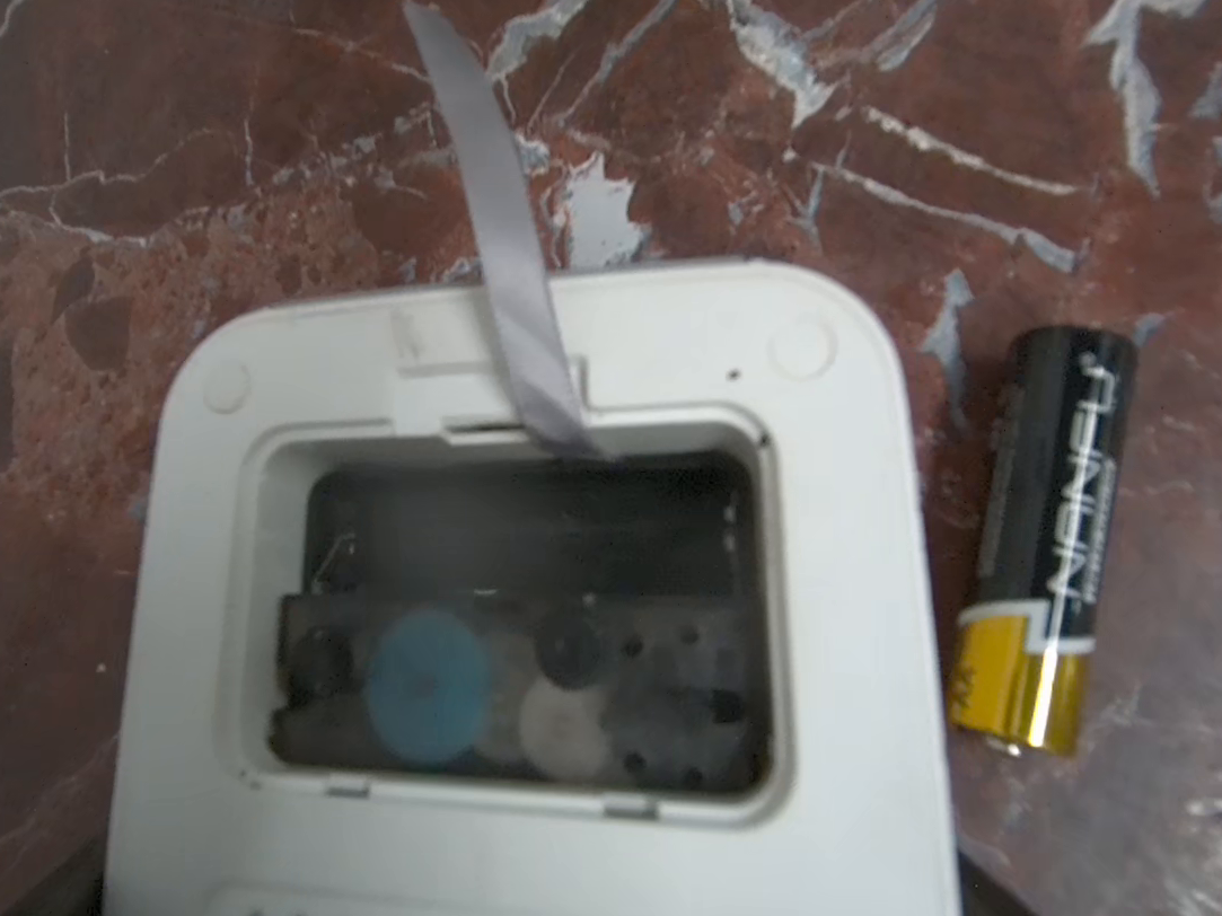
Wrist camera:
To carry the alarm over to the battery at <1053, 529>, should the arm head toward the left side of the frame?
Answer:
no
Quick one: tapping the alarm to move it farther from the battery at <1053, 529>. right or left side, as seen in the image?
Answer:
right
